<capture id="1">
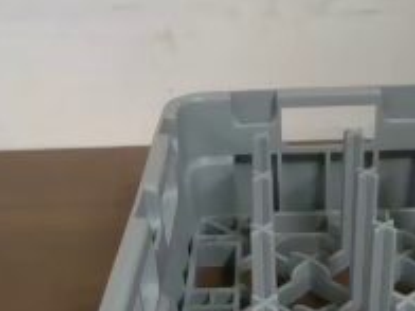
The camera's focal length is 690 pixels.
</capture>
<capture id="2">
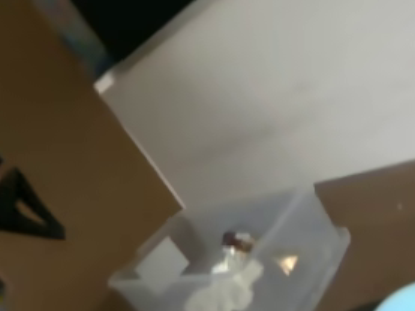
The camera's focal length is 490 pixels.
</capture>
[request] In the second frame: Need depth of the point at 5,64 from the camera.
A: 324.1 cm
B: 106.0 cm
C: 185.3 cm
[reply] B
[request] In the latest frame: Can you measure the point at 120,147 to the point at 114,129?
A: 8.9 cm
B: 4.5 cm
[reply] B
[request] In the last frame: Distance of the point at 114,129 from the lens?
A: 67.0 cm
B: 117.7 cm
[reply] B
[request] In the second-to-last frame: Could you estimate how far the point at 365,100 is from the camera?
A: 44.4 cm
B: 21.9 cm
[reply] A
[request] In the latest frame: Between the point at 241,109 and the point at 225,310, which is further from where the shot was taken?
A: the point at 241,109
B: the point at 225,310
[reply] A
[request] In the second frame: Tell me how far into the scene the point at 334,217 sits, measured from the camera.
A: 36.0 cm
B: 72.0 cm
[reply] B
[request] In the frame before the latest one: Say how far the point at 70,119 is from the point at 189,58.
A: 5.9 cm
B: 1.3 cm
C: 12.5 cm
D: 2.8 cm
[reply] C
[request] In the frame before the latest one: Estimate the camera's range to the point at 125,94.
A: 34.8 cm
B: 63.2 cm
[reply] B
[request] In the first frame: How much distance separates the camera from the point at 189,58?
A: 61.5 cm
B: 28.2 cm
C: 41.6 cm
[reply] A
